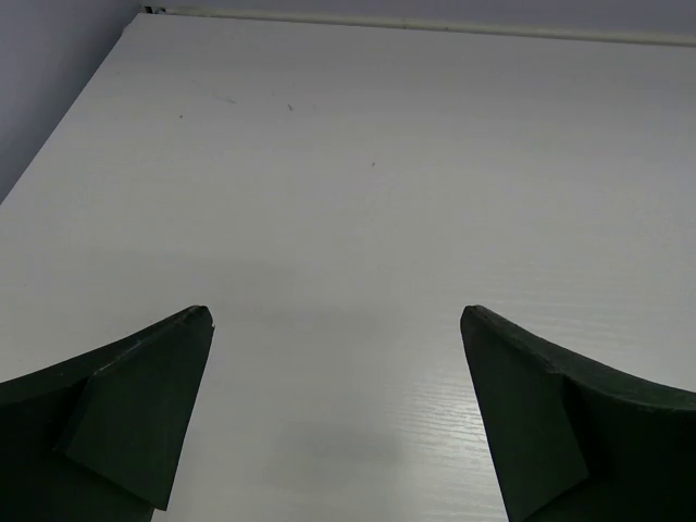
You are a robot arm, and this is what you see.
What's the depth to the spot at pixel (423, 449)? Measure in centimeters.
20.7 centimeters
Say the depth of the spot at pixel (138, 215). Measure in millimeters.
285 millimeters
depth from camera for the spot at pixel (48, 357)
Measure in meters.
0.230 meters
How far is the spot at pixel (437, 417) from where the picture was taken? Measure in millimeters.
215 millimeters
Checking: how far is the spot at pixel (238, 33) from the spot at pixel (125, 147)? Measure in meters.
0.177 meters
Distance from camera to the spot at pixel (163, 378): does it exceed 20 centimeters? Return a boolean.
false
